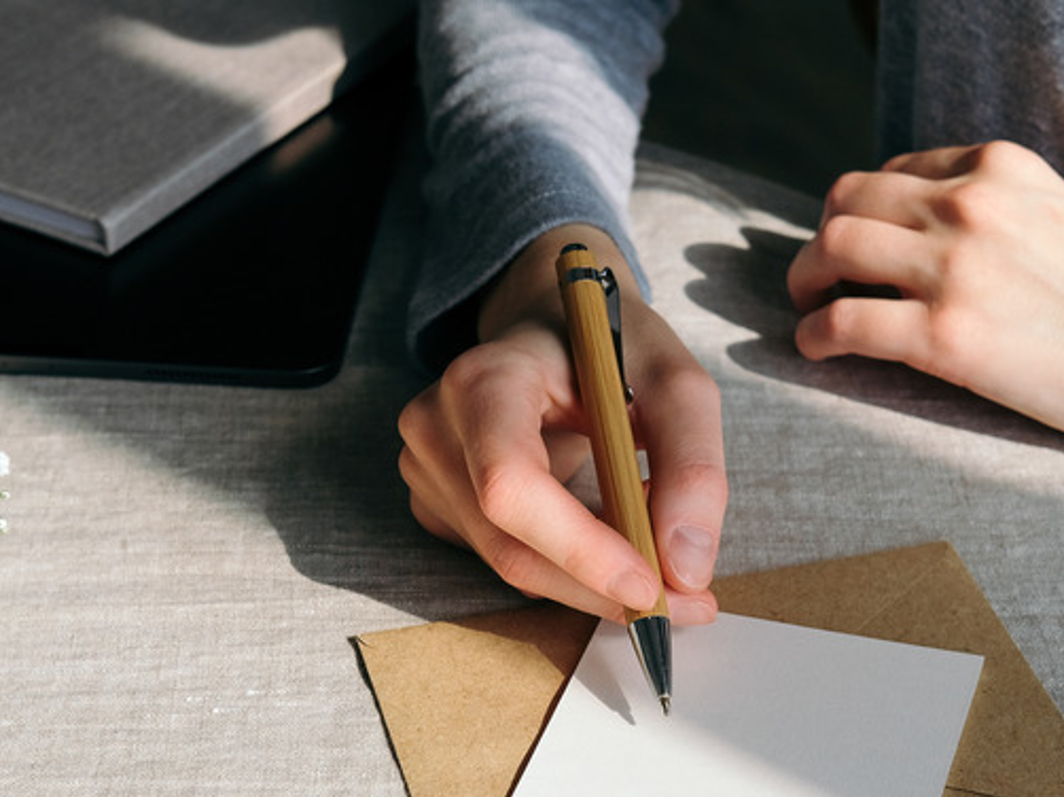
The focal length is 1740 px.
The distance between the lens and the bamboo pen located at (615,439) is 43.0 cm.
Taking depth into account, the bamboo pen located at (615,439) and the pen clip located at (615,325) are 4.5 cm apart.
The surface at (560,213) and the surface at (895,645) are 16.9 cm apart.
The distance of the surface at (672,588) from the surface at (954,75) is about 24.5 cm.
